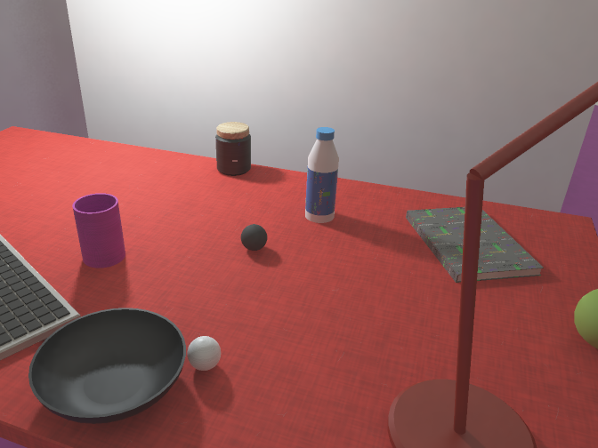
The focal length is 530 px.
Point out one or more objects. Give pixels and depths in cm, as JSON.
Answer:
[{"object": "ball", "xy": [254, 237], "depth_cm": 83.3}, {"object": "bottle", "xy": [322, 178], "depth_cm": 90.4}]

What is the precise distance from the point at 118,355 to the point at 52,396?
94 millimetres

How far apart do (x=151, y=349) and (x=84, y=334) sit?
85 mm

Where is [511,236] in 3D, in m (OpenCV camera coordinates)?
(0.347, 0.021, 0.904)

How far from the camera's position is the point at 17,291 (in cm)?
71.5

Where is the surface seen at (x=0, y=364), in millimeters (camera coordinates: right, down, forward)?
(-358, 169, 615)

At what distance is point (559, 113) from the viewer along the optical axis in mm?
392

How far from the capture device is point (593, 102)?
398 mm

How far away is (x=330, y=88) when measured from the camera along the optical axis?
4.400ft

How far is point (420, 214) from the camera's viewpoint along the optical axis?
37.72 inches

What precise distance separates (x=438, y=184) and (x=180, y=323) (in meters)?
0.880

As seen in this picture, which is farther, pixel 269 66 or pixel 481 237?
pixel 269 66

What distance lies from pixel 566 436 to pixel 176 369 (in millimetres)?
420

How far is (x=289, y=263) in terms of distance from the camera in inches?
32.76

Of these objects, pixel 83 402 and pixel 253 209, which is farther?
pixel 253 209

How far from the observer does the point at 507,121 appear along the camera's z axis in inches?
49.52

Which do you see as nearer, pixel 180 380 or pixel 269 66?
pixel 180 380

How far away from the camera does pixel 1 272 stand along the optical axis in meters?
0.747
